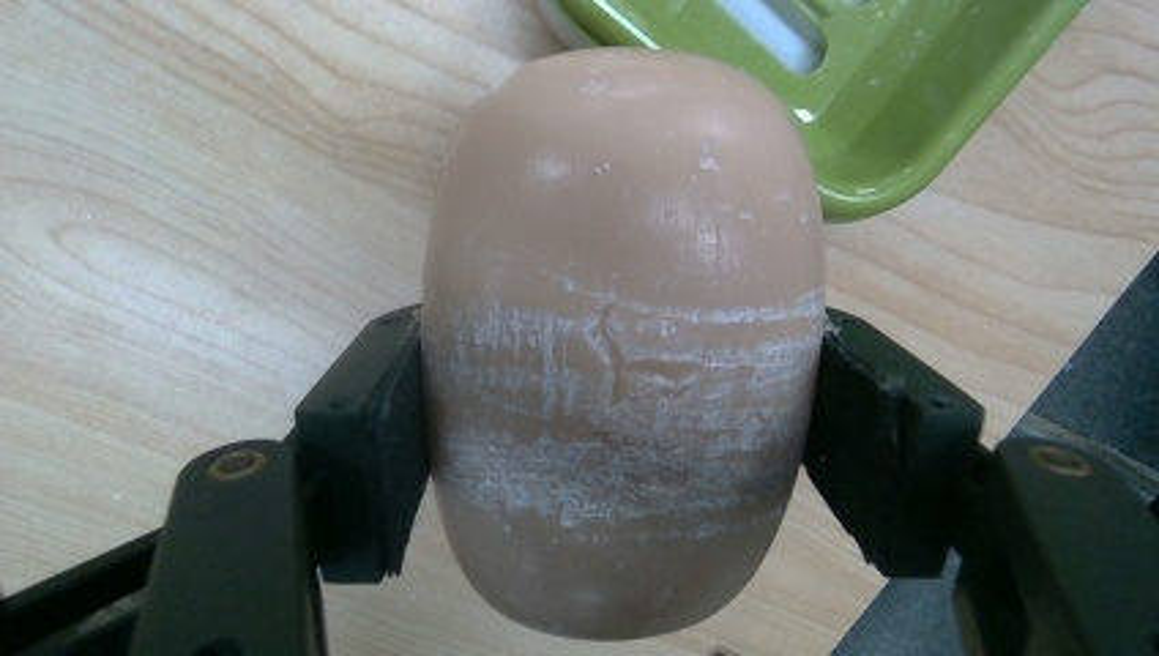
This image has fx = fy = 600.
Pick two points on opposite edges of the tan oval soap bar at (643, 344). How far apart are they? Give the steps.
Real span ≈ 5.3 cm
Endpoints: (425, 344), (818, 344)
Apparent span = 818 - 425 = 393 px
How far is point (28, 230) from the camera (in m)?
0.137
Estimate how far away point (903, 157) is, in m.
0.118
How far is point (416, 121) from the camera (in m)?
0.136
